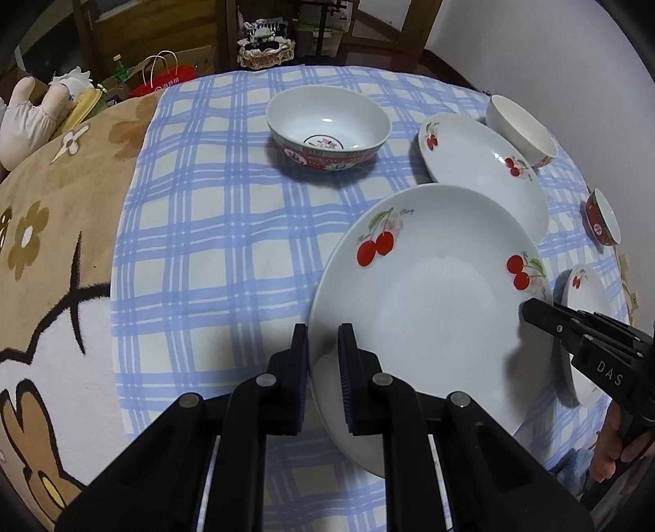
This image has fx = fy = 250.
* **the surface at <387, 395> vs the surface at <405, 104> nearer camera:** surface at <387, 395>
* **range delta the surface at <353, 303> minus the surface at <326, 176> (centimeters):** -8.3
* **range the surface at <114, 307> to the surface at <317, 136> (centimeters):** 24.8
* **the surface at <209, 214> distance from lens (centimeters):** 18.4
